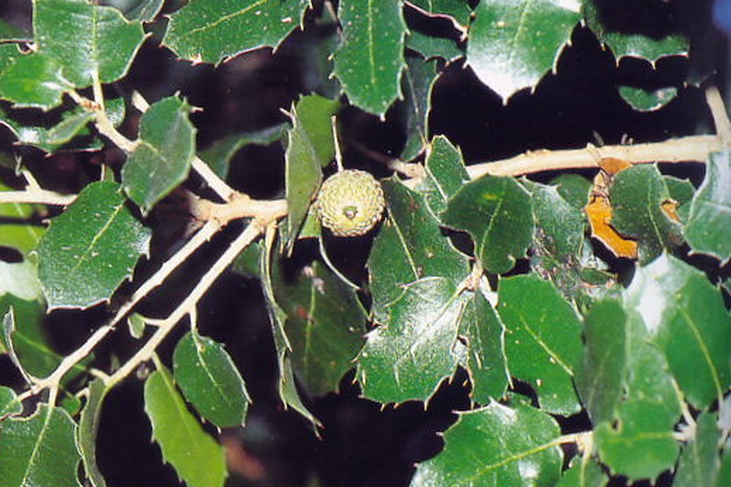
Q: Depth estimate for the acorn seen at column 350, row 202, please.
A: Around 25.1 cm.
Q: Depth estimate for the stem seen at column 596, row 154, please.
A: Around 26.4 cm.
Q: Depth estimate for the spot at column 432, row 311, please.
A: Around 25.0 cm.
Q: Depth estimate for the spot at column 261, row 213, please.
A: Around 25.9 cm.
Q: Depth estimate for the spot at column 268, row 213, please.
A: Around 25.9 cm.
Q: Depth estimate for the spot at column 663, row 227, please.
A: Around 24.5 cm.
